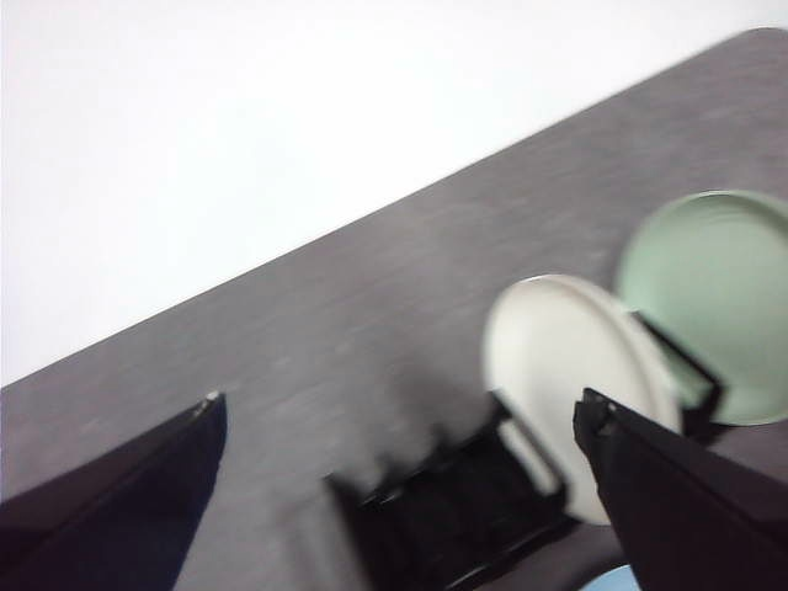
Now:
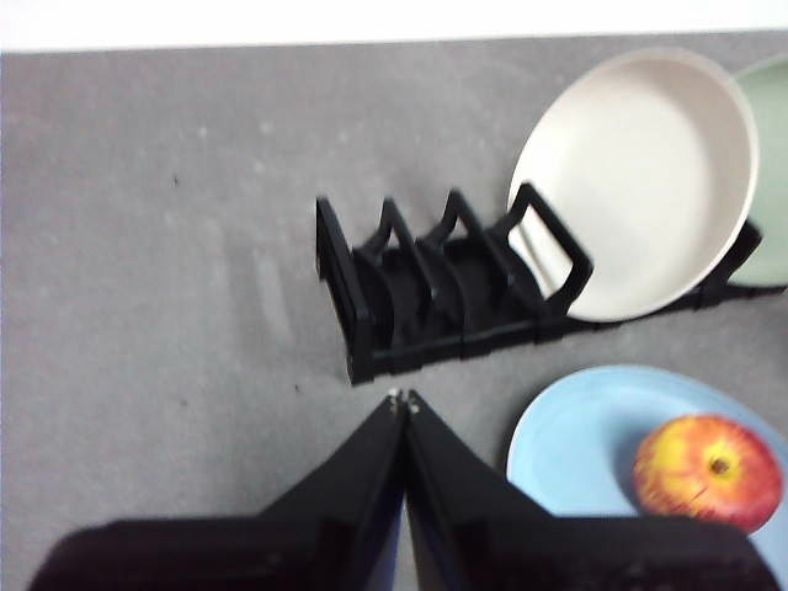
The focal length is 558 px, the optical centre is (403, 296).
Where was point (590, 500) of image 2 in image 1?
out of view
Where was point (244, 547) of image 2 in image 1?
on the gripper
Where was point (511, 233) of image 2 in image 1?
[499, 427]
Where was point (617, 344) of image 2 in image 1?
hidden
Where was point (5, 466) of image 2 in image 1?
out of view
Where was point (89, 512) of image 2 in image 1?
out of view
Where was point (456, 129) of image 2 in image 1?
[437, 303]
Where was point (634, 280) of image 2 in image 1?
hidden
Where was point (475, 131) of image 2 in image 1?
[454, 298]
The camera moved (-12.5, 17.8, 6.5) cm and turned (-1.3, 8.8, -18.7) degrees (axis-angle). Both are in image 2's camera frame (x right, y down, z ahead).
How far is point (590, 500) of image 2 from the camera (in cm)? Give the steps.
Match in image 1: out of view, so can't triangulate
Estimated depth ≈ 34.7 cm
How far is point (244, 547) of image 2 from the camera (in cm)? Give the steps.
Match in image 1: it moves with the camera, so can't triangulate
Estimated depth ≈ 5.4 cm
